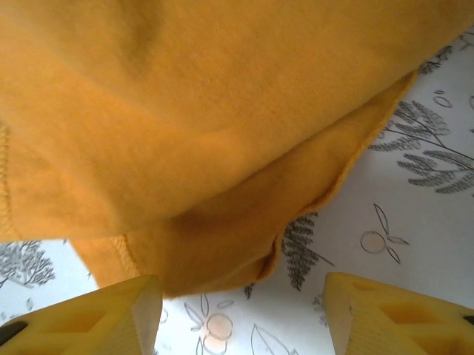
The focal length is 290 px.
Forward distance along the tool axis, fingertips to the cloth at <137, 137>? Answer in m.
The cloth at <137, 137> lies ahead of the gripper tips, along the gripper axis, by 0.016 m.
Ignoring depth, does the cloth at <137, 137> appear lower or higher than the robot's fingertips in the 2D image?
The cloth at <137, 137> is higher in the 2D image.
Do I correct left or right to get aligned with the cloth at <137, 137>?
With the gripper as reference, the cloth at <137, 137> sits to the left.
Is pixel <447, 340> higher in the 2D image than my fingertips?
No.
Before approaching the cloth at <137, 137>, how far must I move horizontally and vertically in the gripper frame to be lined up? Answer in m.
The alignment correction needed for the cloth at <137, 137> in the gripper's own frame is 0.032 m left and 0.046 m up.
